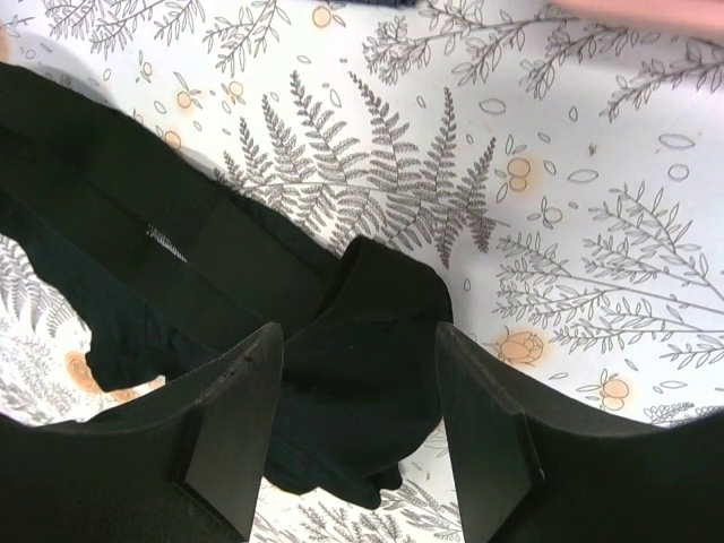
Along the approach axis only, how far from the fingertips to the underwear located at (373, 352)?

around 2.5 cm

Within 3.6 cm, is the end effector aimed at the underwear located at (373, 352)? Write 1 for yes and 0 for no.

0

